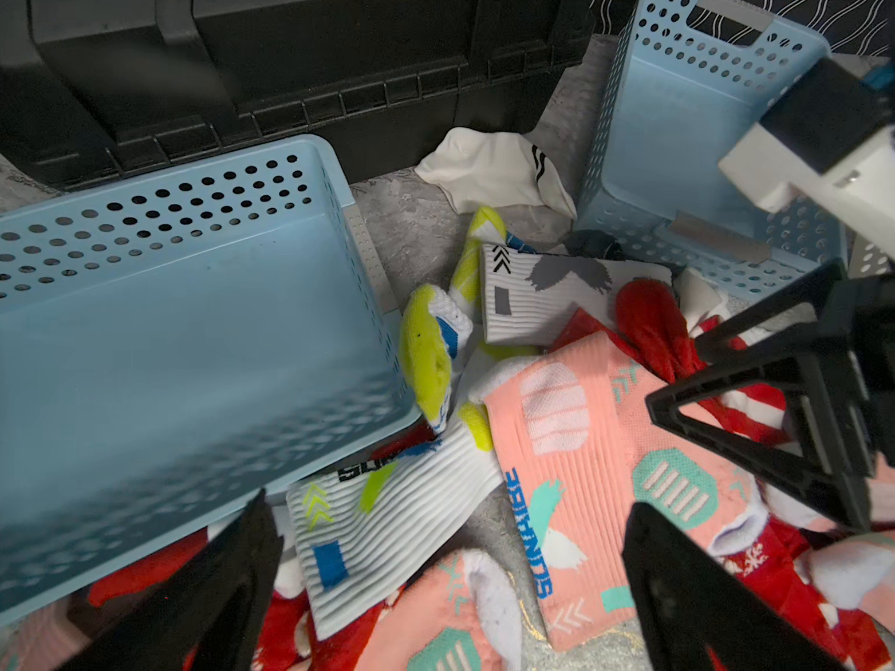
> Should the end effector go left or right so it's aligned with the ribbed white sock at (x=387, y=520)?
left
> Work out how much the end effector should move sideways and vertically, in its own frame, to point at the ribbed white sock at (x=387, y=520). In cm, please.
left 4.0 cm and down 12.6 cm
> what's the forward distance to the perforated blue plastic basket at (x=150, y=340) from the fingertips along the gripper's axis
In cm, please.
19.5 cm
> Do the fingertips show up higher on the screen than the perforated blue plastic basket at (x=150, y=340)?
no
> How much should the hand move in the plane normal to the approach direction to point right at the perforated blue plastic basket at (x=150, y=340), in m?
left 0.236 m and down 0.068 m
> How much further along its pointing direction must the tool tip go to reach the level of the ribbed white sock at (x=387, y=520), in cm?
9.3 cm
